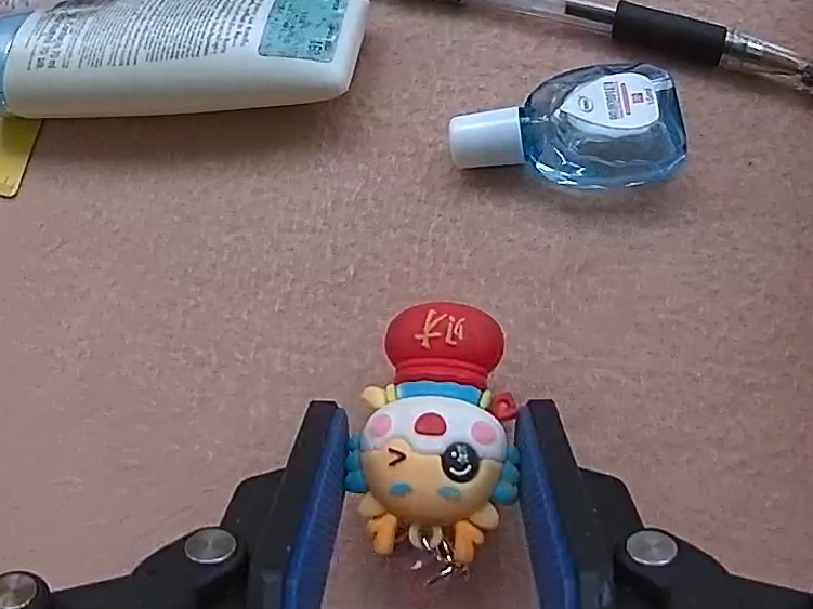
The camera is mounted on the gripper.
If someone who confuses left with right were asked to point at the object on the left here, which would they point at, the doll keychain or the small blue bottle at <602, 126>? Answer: the small blue bottle
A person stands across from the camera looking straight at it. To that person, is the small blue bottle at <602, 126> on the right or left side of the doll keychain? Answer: left
